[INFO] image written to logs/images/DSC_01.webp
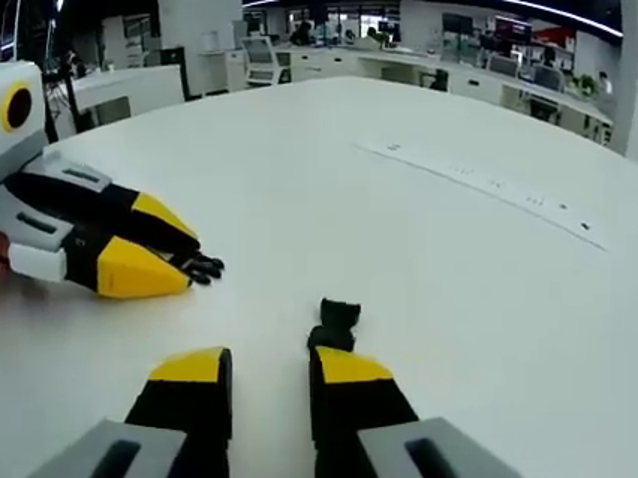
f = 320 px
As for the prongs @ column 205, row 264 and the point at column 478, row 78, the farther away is the point at column 478, row 78.
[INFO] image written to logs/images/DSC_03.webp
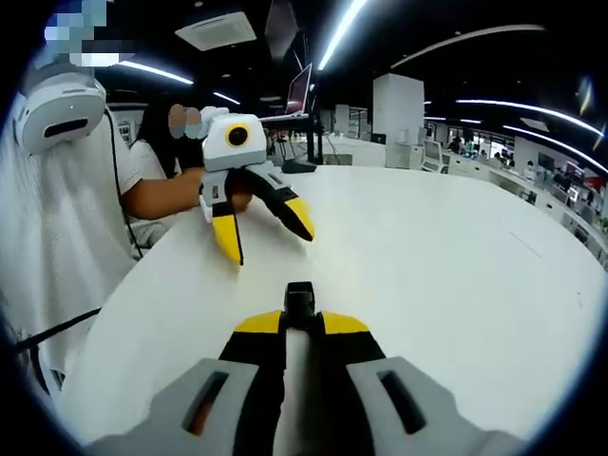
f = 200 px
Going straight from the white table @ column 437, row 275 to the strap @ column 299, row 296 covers 13 cm.
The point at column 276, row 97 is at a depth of 481 cm.
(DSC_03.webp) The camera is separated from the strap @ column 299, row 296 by 14 cm.
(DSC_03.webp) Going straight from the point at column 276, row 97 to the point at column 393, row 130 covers 332 cm.
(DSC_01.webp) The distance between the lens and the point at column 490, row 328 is 15 cm.
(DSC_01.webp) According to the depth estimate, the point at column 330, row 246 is 20 cm from the camera.
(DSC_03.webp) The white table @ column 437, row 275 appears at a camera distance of 16 cm.
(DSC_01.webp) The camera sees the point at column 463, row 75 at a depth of 176 cm.
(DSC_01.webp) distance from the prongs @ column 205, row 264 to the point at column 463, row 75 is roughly 220 cm
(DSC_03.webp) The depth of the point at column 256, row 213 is 30 cm.
